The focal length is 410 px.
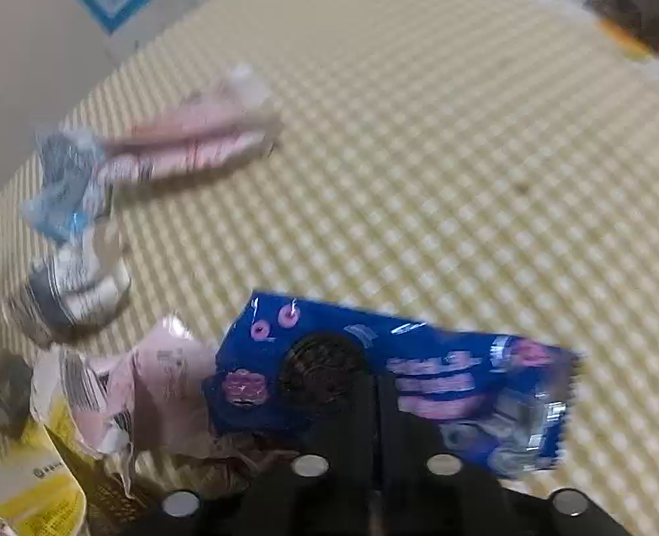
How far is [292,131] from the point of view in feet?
0.674

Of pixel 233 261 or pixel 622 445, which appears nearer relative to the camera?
pixel 622 445

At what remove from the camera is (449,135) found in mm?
176

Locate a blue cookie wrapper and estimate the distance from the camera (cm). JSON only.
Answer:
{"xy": [469, 377], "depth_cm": 10.2}

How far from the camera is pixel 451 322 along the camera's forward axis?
147mm

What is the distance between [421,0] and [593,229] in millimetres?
187

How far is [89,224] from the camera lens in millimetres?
211

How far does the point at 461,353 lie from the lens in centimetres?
10.4

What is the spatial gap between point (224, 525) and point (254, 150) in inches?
7.20

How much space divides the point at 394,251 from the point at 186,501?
12.4 centimetres

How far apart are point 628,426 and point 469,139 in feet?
0.459

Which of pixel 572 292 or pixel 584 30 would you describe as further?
pixel 584 30

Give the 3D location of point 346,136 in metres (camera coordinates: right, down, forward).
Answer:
(0.007, -0.064, 0.193)

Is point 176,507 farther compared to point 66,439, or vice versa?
point 66,439

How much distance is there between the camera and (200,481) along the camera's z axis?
0.147 m

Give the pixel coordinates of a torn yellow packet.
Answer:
[37,502]

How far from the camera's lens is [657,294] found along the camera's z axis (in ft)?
0.402

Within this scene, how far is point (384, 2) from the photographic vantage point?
23.0 centimetres

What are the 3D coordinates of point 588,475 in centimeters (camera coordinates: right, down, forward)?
(9.1, 7.4, 10.9)

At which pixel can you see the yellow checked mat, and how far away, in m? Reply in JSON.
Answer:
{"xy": [502, 137], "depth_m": 0.168}
